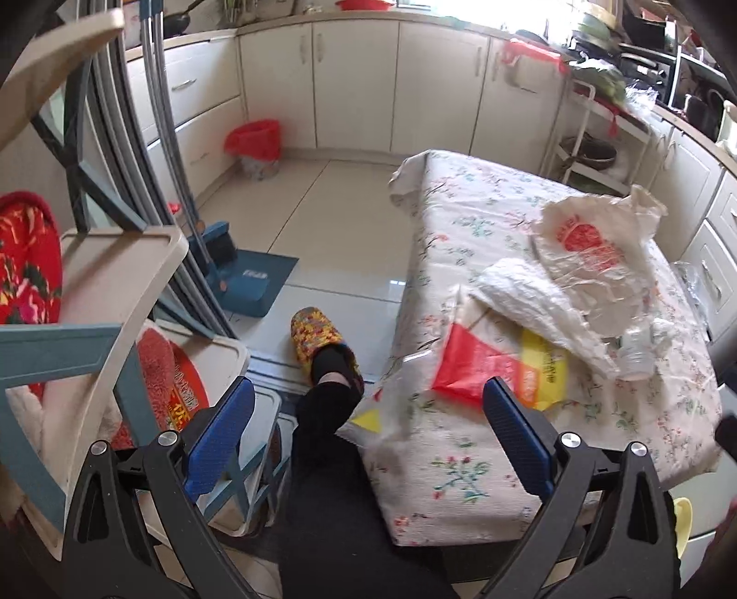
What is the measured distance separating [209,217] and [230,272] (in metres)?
0.479

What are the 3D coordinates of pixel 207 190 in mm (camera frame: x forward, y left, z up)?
(1053, 706, 482)

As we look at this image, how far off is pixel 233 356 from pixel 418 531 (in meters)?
0.254

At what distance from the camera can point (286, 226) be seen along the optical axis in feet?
3.203

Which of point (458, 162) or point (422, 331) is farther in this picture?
point (458, 162)

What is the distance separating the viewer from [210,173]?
1.026 meters

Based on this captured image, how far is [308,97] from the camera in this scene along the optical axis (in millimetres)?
1039

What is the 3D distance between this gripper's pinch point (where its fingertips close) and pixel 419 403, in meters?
0.063

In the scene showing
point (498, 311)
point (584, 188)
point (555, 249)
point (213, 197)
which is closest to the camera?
point (498, 311)

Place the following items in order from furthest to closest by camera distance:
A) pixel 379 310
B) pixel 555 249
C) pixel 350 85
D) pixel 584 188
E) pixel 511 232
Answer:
pixel 350 85 > pixel 584 188 > pixel 379 310 > pixel 511 232 > pixel 555 249

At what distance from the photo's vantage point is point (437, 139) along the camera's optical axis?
1116mm

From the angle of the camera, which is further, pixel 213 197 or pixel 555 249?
pixel 213 197

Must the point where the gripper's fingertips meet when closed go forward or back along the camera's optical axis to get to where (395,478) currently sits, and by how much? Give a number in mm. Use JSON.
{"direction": "forward", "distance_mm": 19}

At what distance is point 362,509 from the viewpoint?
0.152m

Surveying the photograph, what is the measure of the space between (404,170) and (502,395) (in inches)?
18.15

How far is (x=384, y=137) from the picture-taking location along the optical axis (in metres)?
1.163

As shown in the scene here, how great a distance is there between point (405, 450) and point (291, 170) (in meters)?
1.363

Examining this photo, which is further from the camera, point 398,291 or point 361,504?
point 398,291

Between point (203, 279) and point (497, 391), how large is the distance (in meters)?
0.503

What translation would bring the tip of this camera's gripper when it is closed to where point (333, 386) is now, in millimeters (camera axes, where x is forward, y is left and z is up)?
(294, 50, -100)

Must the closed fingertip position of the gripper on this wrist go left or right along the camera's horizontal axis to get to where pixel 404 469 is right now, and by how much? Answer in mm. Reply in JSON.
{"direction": "right", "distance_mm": 23}

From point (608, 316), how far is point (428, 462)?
0.198m

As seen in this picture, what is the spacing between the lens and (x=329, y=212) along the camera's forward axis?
1035 mm

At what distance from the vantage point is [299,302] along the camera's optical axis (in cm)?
76.8

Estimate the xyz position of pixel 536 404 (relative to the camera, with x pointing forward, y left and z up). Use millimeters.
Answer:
(160, -116, -72)

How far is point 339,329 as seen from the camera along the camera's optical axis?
0.724 metres

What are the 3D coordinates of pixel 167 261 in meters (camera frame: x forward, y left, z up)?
(0.152, 0.130, 0.025)
